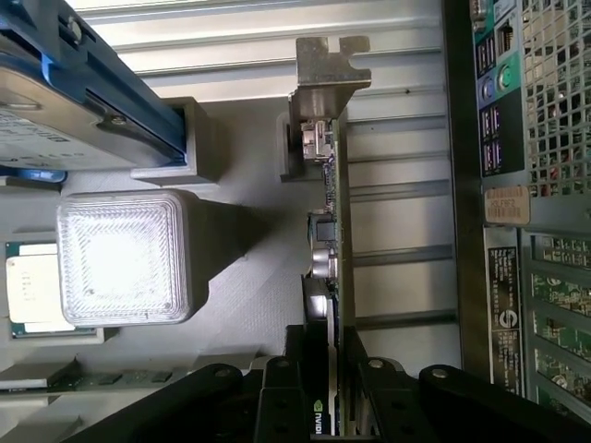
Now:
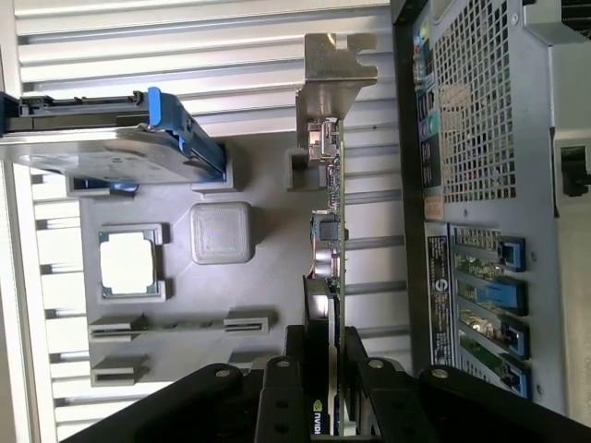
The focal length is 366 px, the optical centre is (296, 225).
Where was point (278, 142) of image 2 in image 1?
[269, 112]
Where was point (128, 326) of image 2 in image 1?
[45, 383]
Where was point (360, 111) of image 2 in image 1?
[387, 67]
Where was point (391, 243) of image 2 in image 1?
[434, 256]
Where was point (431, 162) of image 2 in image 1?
[501, 136]
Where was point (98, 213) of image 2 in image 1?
[7, 215]
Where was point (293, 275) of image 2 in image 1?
[291, 303]
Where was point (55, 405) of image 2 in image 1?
out of view
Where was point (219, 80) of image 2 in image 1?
[185, 24]
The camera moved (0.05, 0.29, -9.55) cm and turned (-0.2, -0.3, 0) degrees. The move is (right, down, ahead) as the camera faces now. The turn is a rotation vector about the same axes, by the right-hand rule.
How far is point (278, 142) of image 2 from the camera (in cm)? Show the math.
Match in image 1: (269, 112)
Lens distortion: small
Corrected for the turn = (269, 112) rotated by (0.2, 0.3, 0) degrees = (271, 111)
Disparity in y = 111 - 142 = -31 px
Pixels from centre = 111 - 225 = -114 px
Depth = (focal length * move down - pixels from centre * move ahead) / disparity = (366 * 0.29 - (-114) * (-9.55)) / (-31) = (106.14 - 1088.7) / (-31) = -982.56 / (-31) = 31.7 cm
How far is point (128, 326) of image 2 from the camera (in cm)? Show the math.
Match in image 1: (45, 383)
Lens distortion: small
Corrected for the turn = (45, 383) rotated by (0.2, 0.3, 0) degrees = (48, 381)
Disparity in x = 48 - 128 = -80 px
Pixels from centre = 48 - 296 = -248 px
Depth = (focal length * move right - pixels from centre * move ahead) / disparity = (366 * 0.05 - (-248) * (-9.55)) / (-80) = (18.3 - 2368.4) / (-80) = -2350.1 / (-80) = 29.4 cm
